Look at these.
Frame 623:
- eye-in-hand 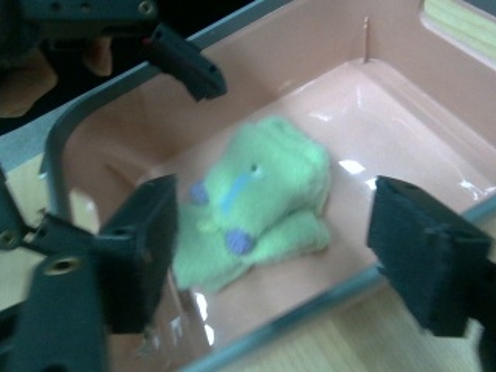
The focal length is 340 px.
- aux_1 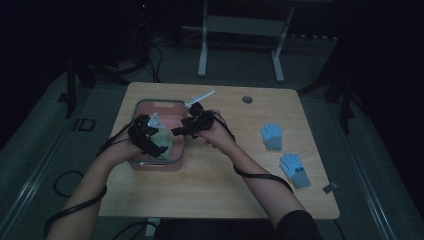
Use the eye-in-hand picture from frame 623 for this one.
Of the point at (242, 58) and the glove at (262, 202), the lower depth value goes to the glove at (262, 202).
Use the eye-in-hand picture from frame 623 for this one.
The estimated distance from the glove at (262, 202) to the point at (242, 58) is five inches.
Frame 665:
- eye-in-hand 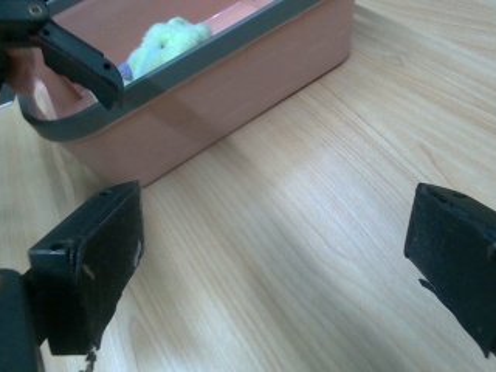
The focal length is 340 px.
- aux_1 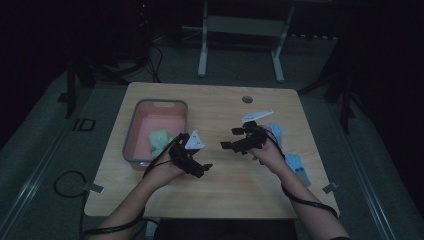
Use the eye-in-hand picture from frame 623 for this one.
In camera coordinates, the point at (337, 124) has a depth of eleven inches.
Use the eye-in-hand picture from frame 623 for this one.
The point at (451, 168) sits nine inches from the camera.
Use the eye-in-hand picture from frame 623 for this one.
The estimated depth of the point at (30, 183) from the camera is thirteen inches.
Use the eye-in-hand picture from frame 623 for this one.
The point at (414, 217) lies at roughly three inches from the camera.
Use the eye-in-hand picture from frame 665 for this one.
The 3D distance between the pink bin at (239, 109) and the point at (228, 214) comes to three inches.
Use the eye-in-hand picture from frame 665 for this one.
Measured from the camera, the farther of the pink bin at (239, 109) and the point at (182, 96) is the pink bin at (239, 109).
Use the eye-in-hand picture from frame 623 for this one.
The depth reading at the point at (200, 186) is nine inches.
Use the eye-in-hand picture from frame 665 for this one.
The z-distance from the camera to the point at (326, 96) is eleven inches.
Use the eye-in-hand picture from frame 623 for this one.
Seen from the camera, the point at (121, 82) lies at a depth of nine inches.
